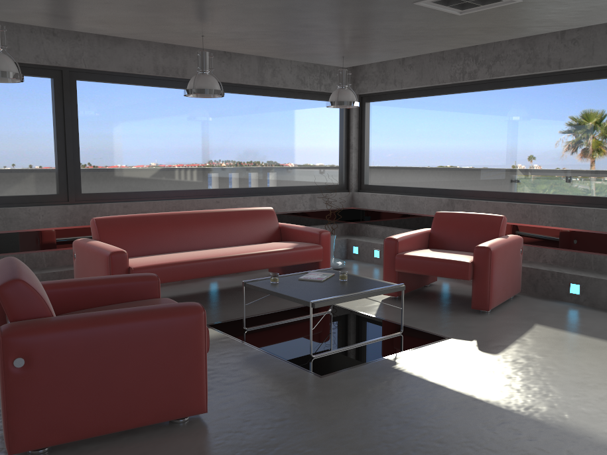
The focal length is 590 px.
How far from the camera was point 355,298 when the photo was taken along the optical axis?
181 inches

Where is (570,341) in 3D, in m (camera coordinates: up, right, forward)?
(-0.94, 2.19, 4.78)

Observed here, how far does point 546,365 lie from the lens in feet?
13.9

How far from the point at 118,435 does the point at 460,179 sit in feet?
19.1

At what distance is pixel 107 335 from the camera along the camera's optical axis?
304 centimetres

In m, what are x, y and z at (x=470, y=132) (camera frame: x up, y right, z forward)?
(1.23, 2.17, 7.60)

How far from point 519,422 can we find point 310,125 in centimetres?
611

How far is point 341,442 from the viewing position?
309cm

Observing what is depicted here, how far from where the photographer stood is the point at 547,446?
3.03 m

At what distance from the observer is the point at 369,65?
8.68 m

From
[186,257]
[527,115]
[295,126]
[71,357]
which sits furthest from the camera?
[295,126]

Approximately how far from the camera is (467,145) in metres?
7.66

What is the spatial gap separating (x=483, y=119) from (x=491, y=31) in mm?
2204

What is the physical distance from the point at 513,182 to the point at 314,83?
3.15 m

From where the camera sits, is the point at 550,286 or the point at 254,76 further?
the point at 254,76

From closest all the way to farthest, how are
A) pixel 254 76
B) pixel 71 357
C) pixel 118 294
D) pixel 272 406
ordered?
pixel 71 357
pixel 272 406
pixel 118 294
pixel 254 76

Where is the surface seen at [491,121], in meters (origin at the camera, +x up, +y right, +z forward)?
(1.33, 2.36, 7.34)

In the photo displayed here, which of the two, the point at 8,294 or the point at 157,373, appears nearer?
the point at 8,294

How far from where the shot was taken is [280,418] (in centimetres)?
338

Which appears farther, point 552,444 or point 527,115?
point 527,115

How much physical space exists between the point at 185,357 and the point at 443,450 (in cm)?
146

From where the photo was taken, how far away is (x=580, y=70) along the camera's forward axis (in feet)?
20.8

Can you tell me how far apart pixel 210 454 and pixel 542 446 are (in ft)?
5.65
